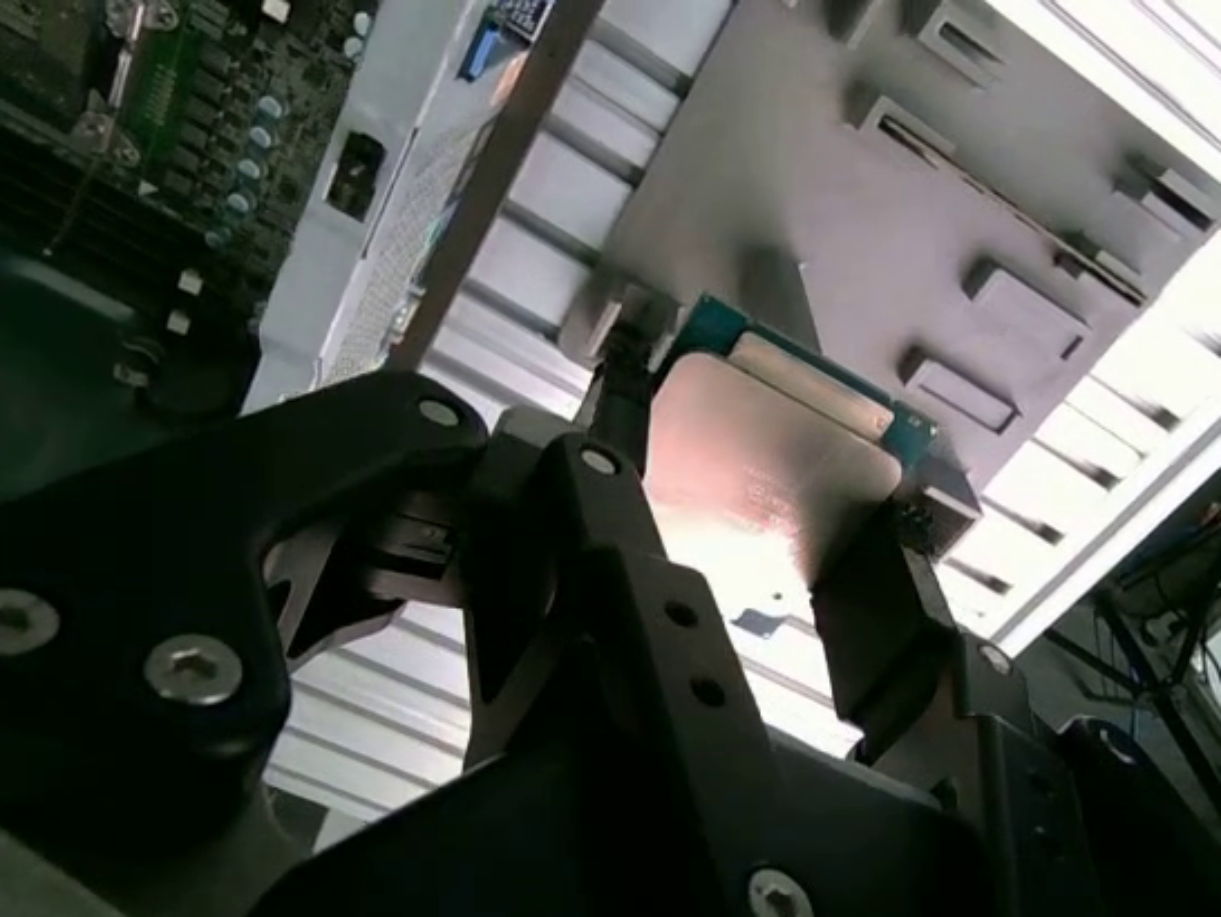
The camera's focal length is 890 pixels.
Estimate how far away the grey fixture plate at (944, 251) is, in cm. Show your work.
True size ≈ 21.5 cm
Edges: (696, 81), (1123, 329)
Apparent size = √((1123 - 696)² + (329 - 81)²) = 494 px
Distance = focal length · true size / apparent size = 890 · 21.5 / 494 = 38.7 cm
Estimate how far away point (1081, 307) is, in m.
0.39
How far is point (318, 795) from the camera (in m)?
0.59
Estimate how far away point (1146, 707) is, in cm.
118.6
